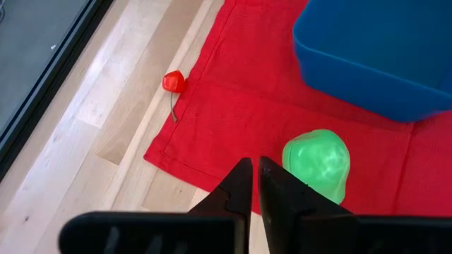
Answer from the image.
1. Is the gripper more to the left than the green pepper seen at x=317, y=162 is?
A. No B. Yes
B
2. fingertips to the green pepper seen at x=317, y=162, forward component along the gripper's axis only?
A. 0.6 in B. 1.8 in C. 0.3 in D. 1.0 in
B
